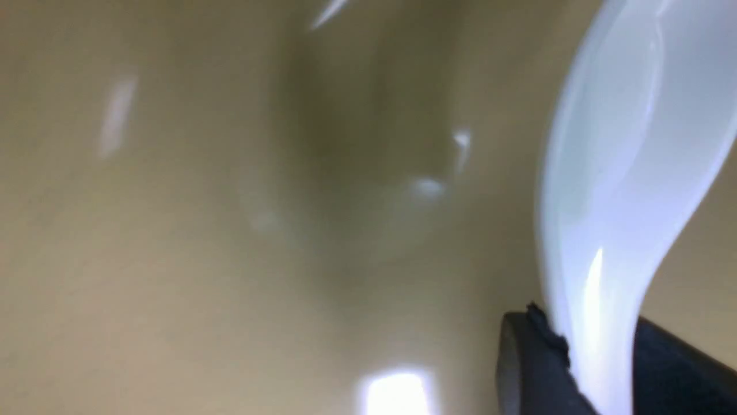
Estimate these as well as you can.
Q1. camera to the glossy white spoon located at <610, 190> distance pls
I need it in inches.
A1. Close to 5.1 in.

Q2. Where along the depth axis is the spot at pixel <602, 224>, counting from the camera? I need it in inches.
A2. The camera is 5.0 in from the spot at pixel <602, 224>.

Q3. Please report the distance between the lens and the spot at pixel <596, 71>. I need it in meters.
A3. Roughly 0.126 m.

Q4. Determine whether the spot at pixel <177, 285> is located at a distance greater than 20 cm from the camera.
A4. No

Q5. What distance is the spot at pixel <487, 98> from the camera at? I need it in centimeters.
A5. The spot at pixel <487, 98> sits about 14.8 cm away.

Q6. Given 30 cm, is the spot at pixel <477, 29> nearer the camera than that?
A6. Yes

